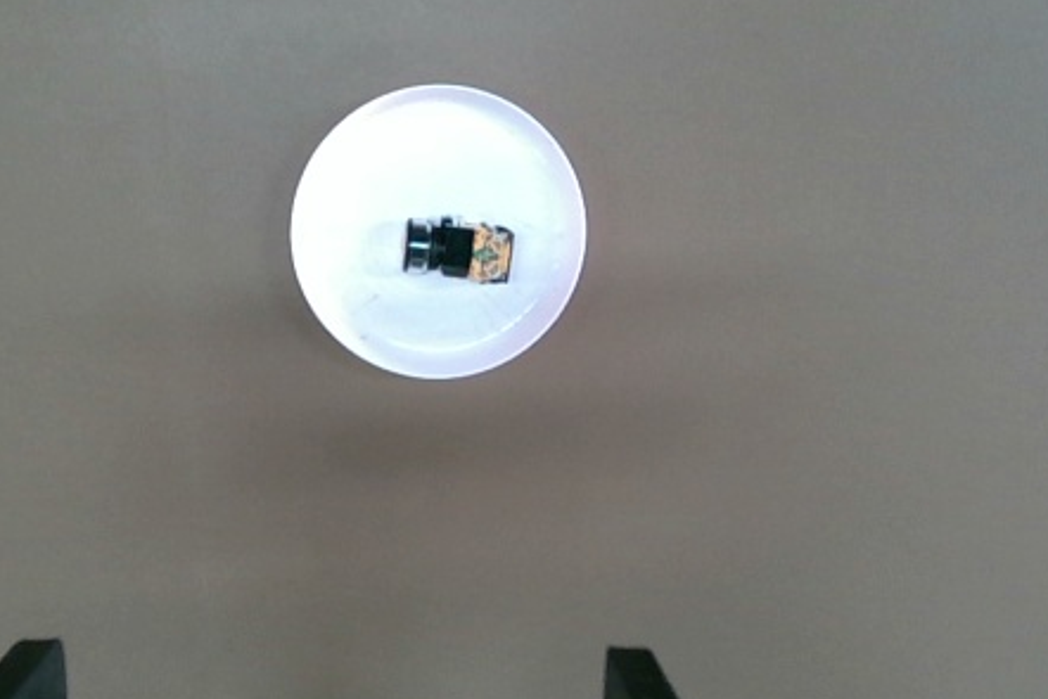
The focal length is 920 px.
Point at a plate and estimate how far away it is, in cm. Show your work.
Location: (437, 152)
Edge pixels: (290, 232), (584, 232)
Span in the image = 584 − 290 = 294 px
Actual span ≈ 18.5 cm
Distance from the camera = focal length × actual span ÷ span in the image = 920 × 18.5 ÷ 294 = 57.9 cm
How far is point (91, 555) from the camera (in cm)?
64.2
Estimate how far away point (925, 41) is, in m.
0.567
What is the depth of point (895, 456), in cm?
62.7
